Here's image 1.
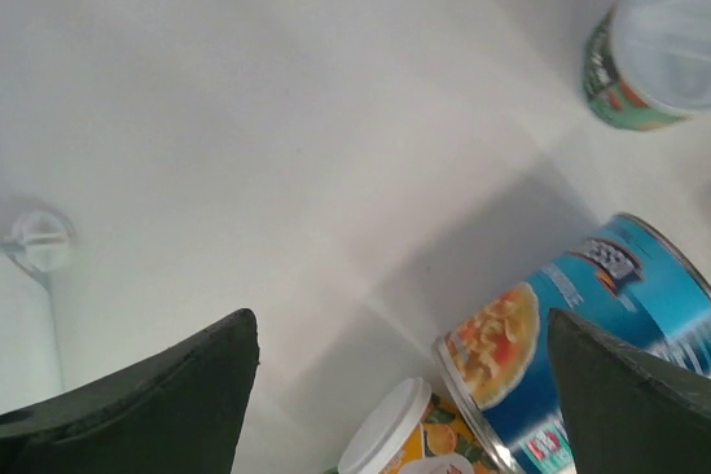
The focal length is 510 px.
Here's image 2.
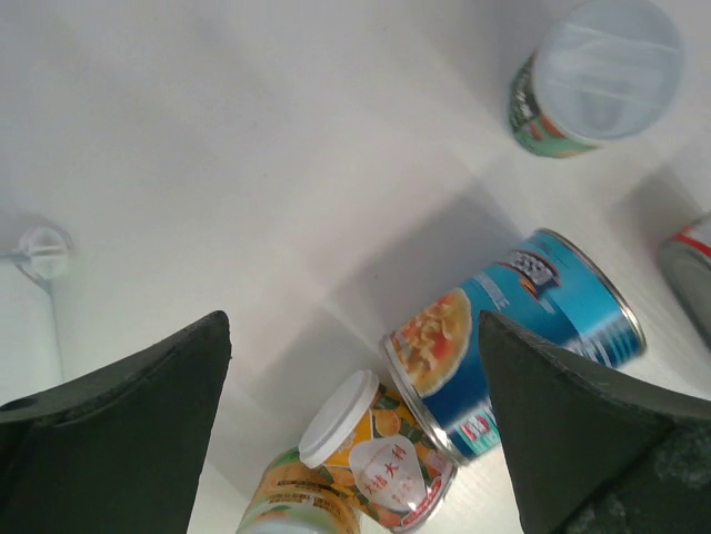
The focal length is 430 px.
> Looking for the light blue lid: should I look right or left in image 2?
right
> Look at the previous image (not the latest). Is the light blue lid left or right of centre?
right
